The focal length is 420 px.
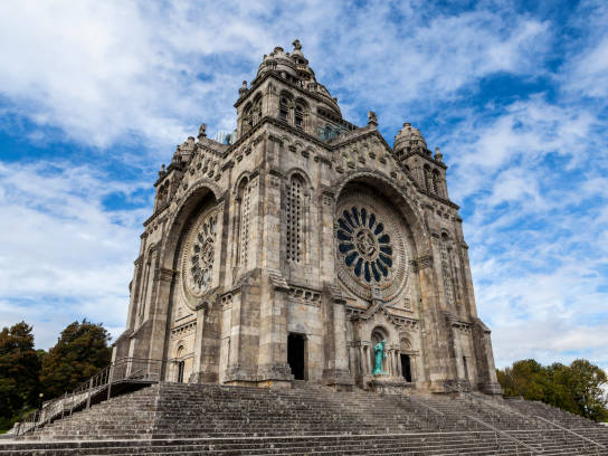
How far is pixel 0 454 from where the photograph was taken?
7.69 m

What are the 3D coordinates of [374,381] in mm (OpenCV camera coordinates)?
(3445, 7445, 20118)

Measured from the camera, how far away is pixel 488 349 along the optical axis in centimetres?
2750

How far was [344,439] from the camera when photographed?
36.8 feet

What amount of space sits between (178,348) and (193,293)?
3.51 meters

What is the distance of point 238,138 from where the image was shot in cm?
2560

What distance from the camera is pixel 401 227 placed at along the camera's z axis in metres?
28.9

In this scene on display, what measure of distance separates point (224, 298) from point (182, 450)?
1173 cm

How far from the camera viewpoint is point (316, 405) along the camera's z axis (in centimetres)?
1455

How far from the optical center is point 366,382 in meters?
20.6

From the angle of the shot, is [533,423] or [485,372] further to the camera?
[485,372]

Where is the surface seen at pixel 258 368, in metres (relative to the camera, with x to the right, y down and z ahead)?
(-1.90, 5.92, 17.65)

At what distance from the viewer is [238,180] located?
22933 millimetres

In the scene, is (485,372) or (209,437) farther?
(485,372)

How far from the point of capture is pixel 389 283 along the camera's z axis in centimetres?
2605

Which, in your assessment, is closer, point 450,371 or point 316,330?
point 316,330

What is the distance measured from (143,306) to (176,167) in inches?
445

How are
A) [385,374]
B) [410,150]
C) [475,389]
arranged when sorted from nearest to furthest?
[385,374] < [475,389] < [410,150]

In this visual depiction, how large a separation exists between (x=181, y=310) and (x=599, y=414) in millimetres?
41038

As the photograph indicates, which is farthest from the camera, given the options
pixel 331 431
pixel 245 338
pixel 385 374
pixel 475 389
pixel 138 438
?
pixel 475 389

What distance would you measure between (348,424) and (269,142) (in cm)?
1416

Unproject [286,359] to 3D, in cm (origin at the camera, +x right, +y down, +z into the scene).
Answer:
(-73, 558, 1776)

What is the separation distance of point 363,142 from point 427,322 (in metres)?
12.3
